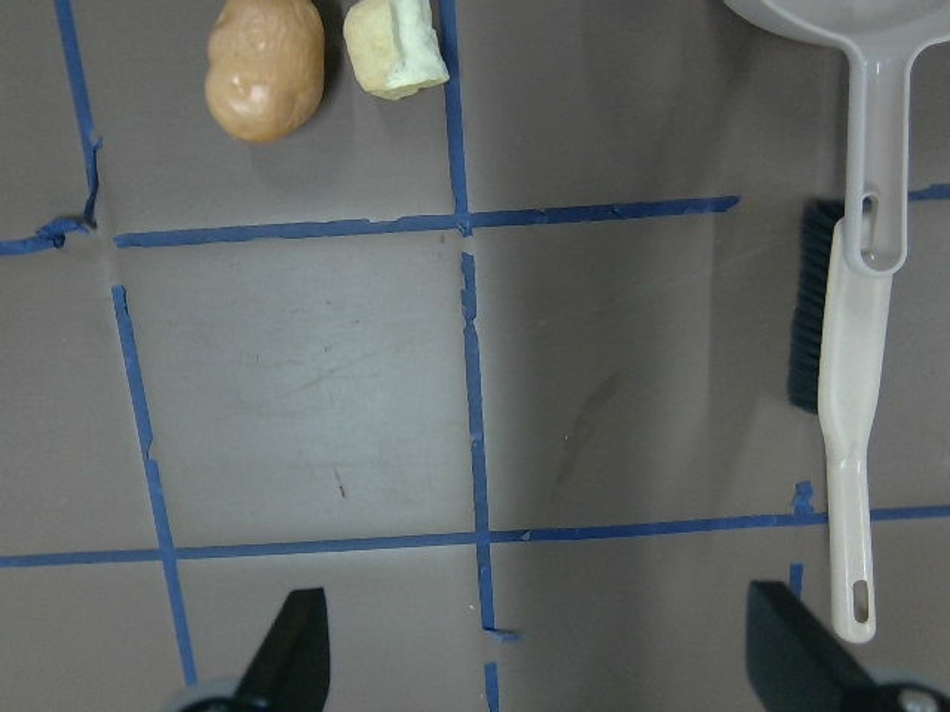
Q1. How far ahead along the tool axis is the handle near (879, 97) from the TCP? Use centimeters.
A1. Ignoring sideways offset, the handle near (879, 97) is ahead of the fingertips along the gripper's pointing direction by 24.0cm.

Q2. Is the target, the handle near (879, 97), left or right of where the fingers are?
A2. To bring the tool in line with the handle near (879, 97), nudge it right.

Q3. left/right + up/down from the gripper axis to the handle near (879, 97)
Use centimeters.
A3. The in-plane displacement from the gripper axis to the handle near (879, 97) amounts to 20.6cm right and 17.6cm up.

